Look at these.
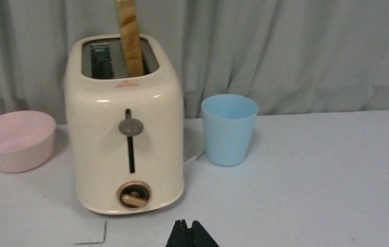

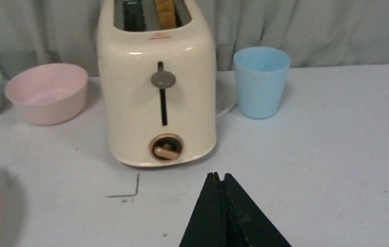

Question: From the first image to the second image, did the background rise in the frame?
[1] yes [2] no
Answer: [1]

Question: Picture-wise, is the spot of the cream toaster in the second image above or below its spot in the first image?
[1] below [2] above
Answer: [2]

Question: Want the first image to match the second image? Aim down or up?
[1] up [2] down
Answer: [2]

